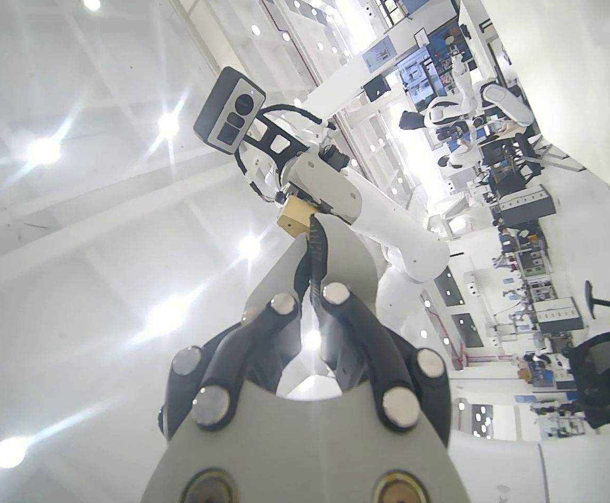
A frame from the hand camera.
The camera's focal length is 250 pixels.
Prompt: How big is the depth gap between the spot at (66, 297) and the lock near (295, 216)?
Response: 3.10 m

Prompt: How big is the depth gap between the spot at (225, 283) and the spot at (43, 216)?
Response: 1.32 m

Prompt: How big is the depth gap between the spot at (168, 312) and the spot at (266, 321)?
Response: 3.88 m

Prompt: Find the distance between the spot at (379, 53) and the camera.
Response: 4.49 m

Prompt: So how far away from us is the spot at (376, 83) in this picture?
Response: 4.82 m

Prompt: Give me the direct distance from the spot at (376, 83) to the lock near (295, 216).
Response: 5.98 m

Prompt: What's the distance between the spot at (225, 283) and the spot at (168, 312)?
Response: 0.97 m

